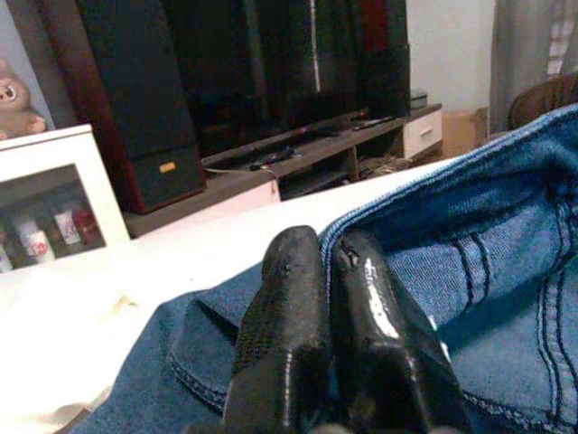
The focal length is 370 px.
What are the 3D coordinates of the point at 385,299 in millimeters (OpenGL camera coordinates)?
(17, -15, -66)

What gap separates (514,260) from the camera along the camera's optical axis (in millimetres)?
119

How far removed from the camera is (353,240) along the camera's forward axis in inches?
3.23

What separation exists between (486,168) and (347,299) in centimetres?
6.3

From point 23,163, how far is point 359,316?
38.20 inches

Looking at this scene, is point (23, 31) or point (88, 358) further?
point (23, 31)

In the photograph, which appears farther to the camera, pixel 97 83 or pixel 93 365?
pixel 97 83

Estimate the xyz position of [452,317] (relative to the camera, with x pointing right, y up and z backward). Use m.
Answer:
(0.049, -0.031, -0.113)

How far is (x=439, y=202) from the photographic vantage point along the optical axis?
0.10 meters

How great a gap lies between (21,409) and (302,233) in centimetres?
22.4

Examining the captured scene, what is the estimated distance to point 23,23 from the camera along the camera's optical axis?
1.03 meters

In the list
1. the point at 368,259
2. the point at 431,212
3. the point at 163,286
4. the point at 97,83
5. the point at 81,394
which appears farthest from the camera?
the point at 97,83

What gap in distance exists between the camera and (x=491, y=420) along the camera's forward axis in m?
0.11

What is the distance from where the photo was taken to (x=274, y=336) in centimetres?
6.1

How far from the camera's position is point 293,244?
7.8cm

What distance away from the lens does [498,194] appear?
0.11 m

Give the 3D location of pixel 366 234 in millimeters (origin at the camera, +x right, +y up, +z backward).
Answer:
(17, -4, -84)

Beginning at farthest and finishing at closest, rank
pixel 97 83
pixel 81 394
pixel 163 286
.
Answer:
pixel 97 83
pixel 163 286
pixel 81 394

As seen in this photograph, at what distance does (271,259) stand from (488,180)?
7.0 cm

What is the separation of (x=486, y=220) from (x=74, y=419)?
23.8 cm

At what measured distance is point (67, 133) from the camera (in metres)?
0.86

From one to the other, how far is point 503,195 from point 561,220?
0.03m

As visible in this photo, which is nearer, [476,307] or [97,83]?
[476,307]
